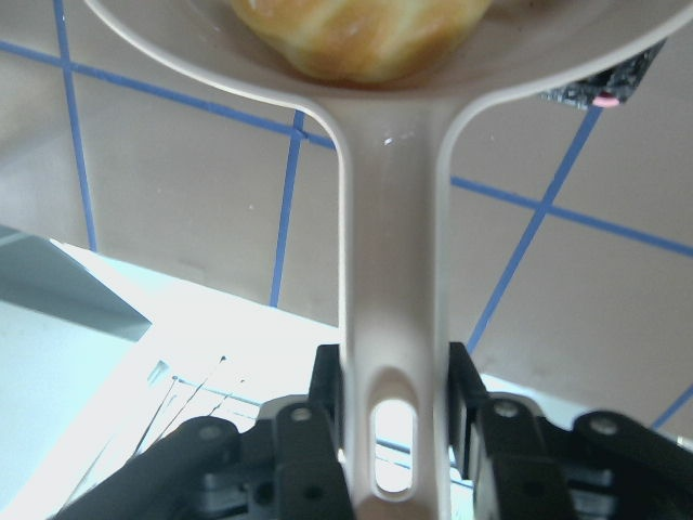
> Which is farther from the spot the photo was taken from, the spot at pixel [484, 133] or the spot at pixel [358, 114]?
The spot at pixel [484, 133] is the more distant one.
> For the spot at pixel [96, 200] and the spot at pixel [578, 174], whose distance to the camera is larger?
The spot at pixel [96, 200] is further away.
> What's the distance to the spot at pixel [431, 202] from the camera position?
I'd say 13.9 cm.
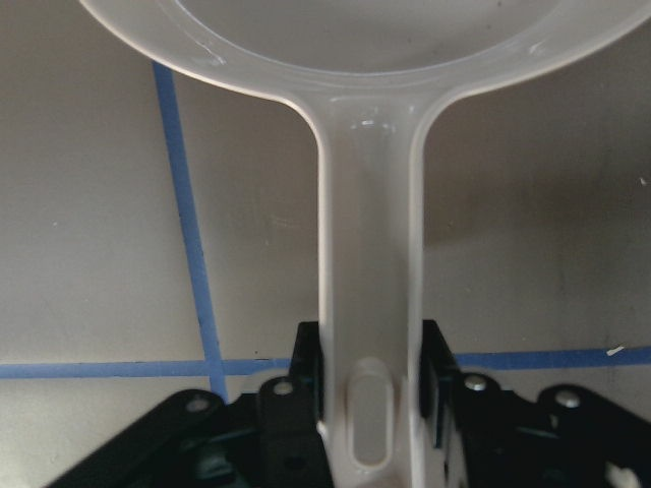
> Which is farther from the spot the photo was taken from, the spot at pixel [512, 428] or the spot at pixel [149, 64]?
The spot at pixel [149, 64] is the more distant one.
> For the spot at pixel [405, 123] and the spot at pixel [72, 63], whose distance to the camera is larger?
The spot at pixel [72, 63] is further away.
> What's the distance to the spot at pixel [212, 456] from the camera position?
I'd say 10.1 cm.
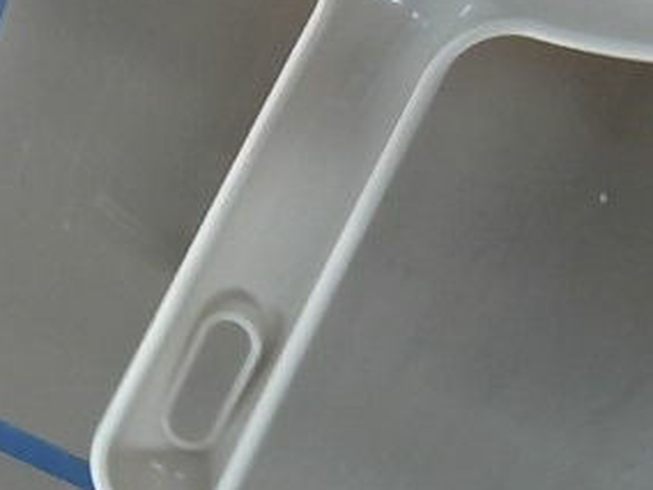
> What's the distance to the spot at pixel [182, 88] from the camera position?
I'd say 30.0 cm.
